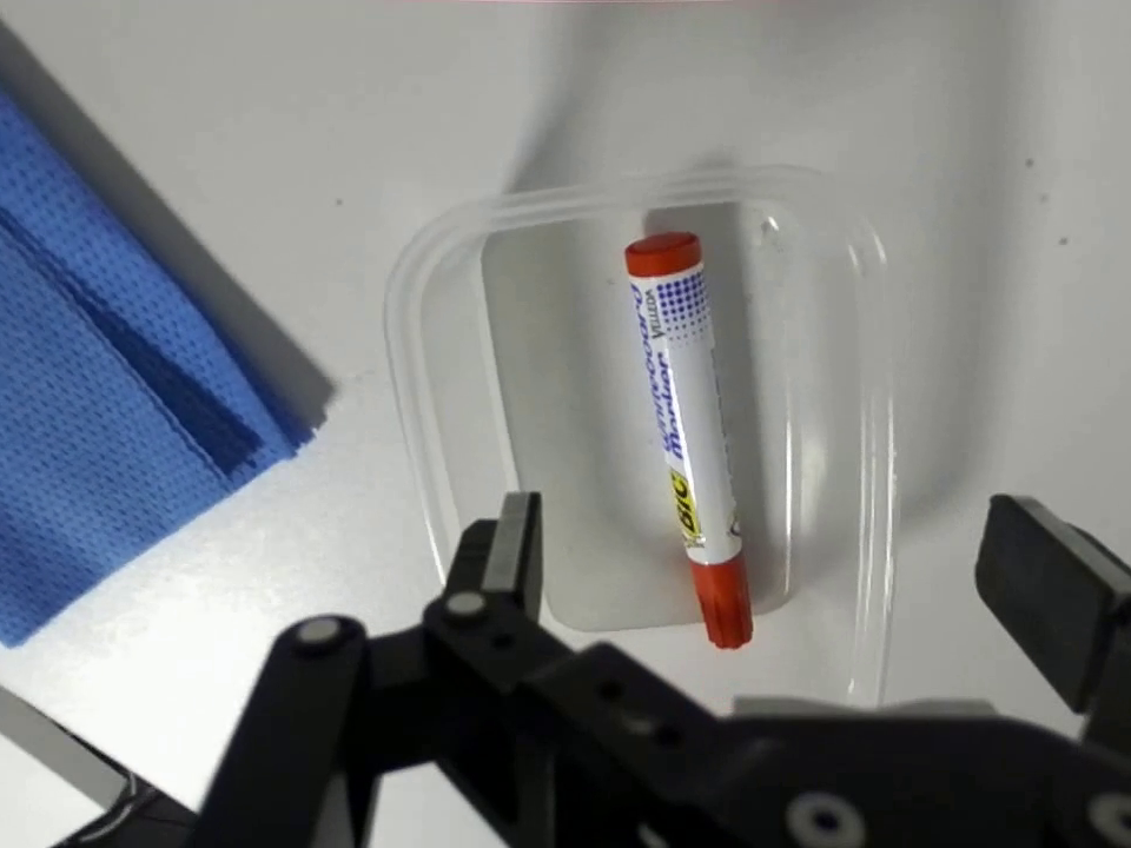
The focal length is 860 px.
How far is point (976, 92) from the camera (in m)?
0.22
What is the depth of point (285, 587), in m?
0.28
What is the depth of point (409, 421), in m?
0.26
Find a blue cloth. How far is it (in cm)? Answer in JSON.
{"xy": [68, 419], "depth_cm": 24.5}
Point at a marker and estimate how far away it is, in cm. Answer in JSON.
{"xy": [665, 257], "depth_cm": 21.5}
